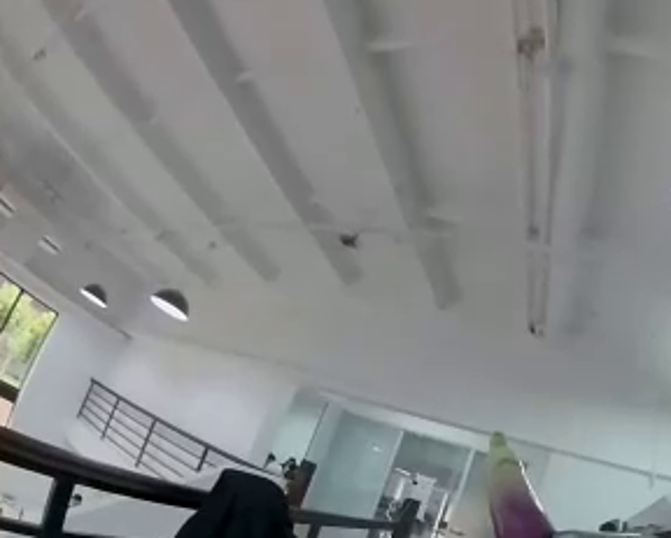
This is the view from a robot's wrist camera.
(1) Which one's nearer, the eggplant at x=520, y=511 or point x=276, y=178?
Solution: the eggplant at x=520, y=511
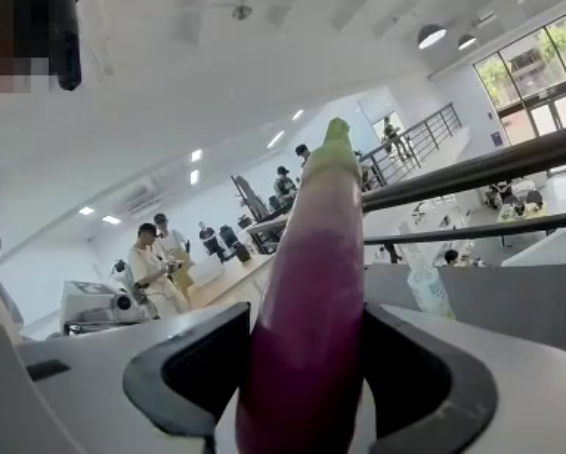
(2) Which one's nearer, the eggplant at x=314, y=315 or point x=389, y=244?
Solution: the eggplant at x=314, y=315
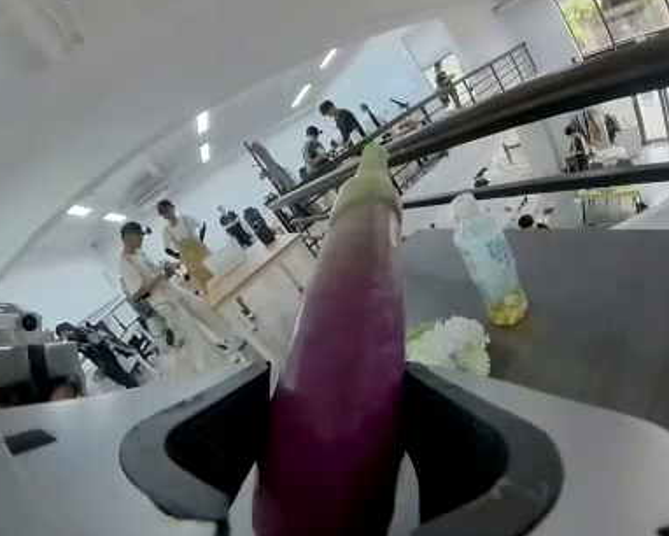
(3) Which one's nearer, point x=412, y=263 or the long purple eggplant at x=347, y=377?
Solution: the long purple eggplant at x=347, y=377
